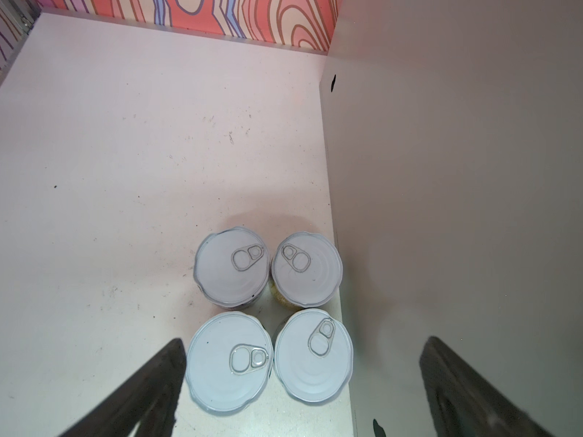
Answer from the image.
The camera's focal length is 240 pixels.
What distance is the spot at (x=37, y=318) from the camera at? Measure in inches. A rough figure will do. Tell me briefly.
The spot at (x=37, y=318) sits 10 inches from the camera.
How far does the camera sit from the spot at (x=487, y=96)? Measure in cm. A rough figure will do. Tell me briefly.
Measured from the camera, the spot at (x=487, y=96) is 12 centimetres away.
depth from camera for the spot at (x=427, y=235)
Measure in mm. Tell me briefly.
The distance from the camera to the spot at (x=427, y=235) is 158 millimetres.
